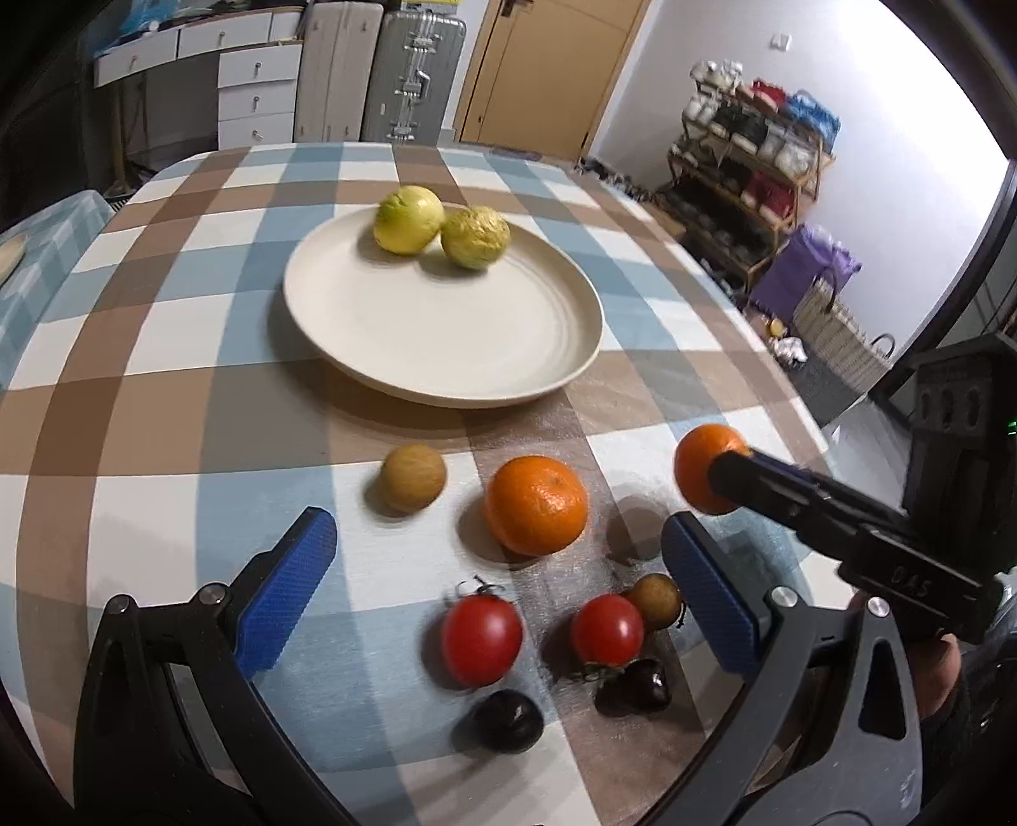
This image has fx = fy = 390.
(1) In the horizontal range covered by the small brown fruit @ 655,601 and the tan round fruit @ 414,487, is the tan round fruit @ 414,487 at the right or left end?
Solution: Left
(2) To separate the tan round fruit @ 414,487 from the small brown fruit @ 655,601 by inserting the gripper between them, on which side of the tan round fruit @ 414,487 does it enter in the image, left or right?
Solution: Right
